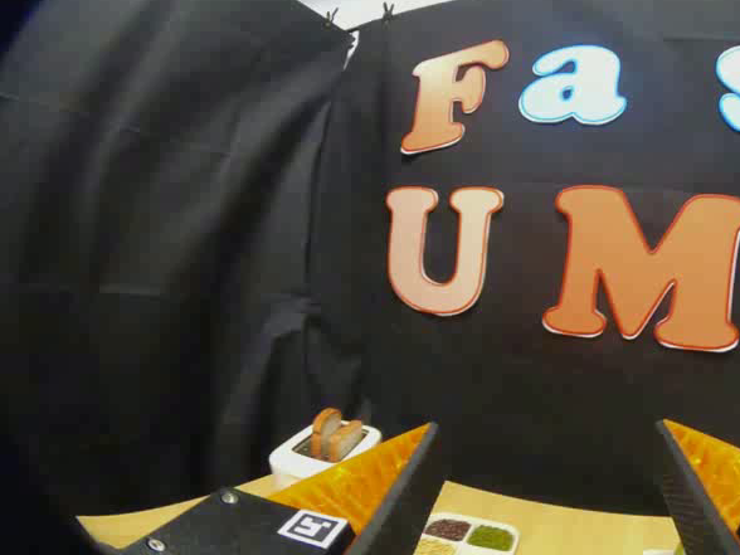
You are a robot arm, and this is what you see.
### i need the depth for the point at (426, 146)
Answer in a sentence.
Relative to the camera, the point at (426, 146) sits at a depth of 94.8 centimeters.

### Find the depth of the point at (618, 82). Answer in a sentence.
As far as I can tell, the point at (618, 82) is 62.7 centimeters from the camera.

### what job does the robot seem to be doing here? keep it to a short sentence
it looks like a food prep task, maybe handling the toast, though the gripper isn't holding anything yet.

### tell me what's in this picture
a gripper with orange-lined fingers is over a light wooden table holding a white toaster with bread and a sectioned white dish, with big letters on a black cloth behind.

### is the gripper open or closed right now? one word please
open

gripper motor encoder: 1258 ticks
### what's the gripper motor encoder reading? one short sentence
the gripper motor encoder reads 1258 ticks.

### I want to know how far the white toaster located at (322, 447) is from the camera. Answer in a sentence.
The white toaster located at (322, 447) sits 55.1 centimeters from the camera.

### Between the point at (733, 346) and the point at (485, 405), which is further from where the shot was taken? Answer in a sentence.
Of the point at (485, 405) and the point at (733, 346), the one sitting further away is the point at (485, 405).

